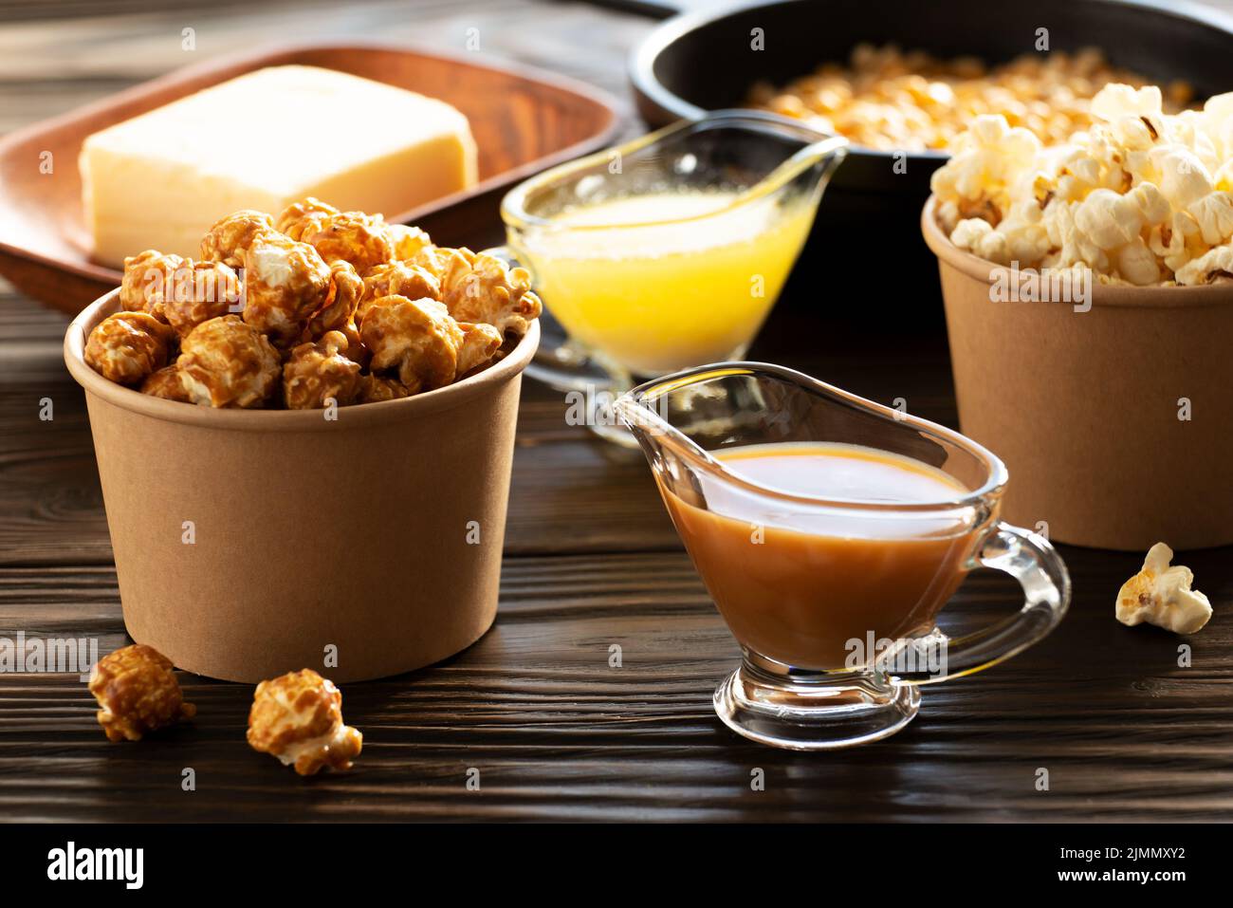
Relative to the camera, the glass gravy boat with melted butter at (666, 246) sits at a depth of 69.2 cm.
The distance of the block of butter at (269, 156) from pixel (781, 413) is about 24.3 cm.
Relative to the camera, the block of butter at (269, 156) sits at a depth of 76.3 cm.
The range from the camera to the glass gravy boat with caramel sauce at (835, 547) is 52.7 cm.
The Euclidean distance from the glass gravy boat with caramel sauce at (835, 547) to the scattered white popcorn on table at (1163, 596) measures 10.4 cm.
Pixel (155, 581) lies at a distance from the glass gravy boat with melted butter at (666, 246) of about 19.2 cm.
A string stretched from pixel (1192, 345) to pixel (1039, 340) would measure 3.7 cm.
